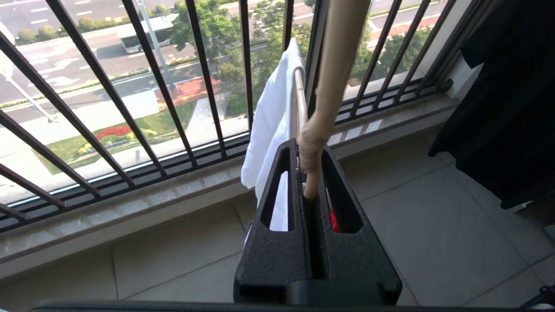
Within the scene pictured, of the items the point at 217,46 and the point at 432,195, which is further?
the point at 432,195

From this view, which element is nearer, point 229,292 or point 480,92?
point 480,92

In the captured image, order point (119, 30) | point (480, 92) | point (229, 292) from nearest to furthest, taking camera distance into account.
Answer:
point (119, 30) → point (480, 92) → point (229, 292)

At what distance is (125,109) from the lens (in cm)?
70.8

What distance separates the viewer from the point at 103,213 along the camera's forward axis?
92.4 centimetres

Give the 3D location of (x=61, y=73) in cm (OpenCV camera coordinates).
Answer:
(-46.4, -18.3, 58.9)

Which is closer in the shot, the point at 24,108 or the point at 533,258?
the point at 24,108

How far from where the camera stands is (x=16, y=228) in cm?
86.9

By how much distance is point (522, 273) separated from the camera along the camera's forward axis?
1283mm

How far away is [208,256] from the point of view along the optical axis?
1109 millimetres

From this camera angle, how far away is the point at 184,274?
1.075 m

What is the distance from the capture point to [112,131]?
0.769 meters

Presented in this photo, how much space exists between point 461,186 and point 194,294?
1.327 m

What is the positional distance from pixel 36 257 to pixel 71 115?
1.922 ft

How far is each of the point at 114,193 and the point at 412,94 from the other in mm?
1264

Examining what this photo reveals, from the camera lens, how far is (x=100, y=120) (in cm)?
72.1

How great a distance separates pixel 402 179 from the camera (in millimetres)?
1379

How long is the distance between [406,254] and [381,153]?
1.594 ft

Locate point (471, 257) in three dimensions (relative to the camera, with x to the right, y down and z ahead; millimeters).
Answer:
(858, 439, 1279)

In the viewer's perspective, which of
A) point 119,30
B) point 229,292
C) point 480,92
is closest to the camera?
point 119,30

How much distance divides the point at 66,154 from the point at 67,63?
315 millimetres

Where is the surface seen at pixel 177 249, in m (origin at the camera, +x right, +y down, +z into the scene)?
(-0.407, 0.351, 1.103)

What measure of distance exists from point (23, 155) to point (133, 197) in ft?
1.039
